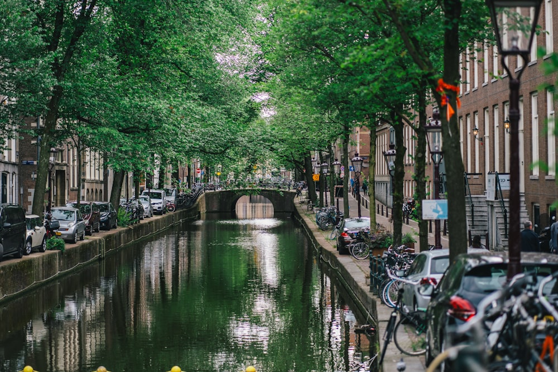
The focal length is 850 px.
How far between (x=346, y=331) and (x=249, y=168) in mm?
48390

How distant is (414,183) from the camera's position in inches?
2319

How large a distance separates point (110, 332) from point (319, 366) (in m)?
5.81

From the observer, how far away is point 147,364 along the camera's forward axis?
1533 cm

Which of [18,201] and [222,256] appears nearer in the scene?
[222,256]

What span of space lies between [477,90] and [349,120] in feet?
45.8

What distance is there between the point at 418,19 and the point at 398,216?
7.23 m

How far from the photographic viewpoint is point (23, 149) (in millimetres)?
55250

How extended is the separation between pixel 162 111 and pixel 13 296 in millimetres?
13974

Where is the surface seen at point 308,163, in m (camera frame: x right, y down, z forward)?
(2.43, -1.86, 69.12)

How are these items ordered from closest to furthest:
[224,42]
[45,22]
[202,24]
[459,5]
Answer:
1. [459,5]
2. [45,22]
3. [202,24]
4. [224,42]

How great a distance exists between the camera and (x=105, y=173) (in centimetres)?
5206

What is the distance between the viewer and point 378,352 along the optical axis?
14281 mm

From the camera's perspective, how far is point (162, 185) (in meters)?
65.1

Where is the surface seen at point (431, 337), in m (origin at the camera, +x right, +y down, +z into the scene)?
(1.90, 1.89, 10.59)

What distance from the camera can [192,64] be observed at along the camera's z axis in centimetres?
4225

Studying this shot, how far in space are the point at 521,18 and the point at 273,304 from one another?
14861mm

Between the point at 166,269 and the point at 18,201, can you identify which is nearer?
the point at 166,269

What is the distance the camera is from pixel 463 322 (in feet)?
31.0

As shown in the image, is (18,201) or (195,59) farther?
(18,201)

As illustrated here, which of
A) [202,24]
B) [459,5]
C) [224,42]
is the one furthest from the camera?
[224,42]

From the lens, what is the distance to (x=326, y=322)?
1980 cm

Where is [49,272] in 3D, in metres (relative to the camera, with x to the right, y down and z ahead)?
(-7.26, 2.74, 26.91)
